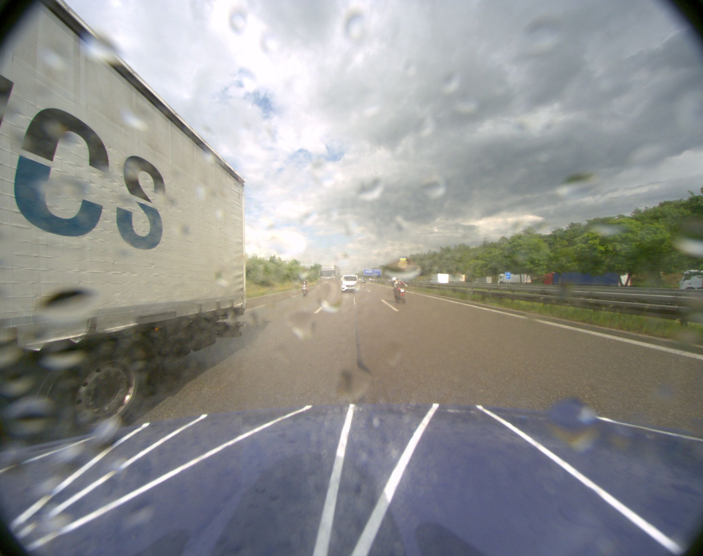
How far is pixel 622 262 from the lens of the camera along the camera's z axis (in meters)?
32.9

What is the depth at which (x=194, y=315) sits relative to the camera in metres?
3.69

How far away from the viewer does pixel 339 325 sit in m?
8.95

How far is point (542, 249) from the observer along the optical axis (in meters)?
48.6

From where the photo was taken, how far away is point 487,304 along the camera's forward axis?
12782 millimetres

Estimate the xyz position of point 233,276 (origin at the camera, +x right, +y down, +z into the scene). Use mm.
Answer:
(-2427, -86, 5002)

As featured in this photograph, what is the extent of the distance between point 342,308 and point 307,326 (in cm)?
476

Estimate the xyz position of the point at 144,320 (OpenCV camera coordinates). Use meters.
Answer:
(-2.38, 0.45, 2.82)

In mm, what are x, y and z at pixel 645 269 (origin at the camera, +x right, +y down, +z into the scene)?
(37454, -1459, 31546)

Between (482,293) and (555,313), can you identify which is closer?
(555,313)

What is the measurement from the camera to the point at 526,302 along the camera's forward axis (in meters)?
10.3

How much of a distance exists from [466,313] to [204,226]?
10141 mm

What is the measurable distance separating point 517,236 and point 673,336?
2110 inches

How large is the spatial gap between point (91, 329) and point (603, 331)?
33.6 ft

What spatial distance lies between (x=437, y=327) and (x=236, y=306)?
5893mm

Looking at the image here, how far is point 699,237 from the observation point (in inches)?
1069

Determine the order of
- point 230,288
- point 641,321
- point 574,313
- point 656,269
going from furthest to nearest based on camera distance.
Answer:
point 656,269 → point 574,313 → point 641,321 → point 230,288

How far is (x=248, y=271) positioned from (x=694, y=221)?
191ft

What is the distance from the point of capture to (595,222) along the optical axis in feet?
260

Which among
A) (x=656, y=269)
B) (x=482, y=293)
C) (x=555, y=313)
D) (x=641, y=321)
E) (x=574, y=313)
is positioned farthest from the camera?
(x=656, y=269)

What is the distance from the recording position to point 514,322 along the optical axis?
8222 millimetres

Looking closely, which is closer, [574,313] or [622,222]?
[574,313]

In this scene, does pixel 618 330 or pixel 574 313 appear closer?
pixel 618 330
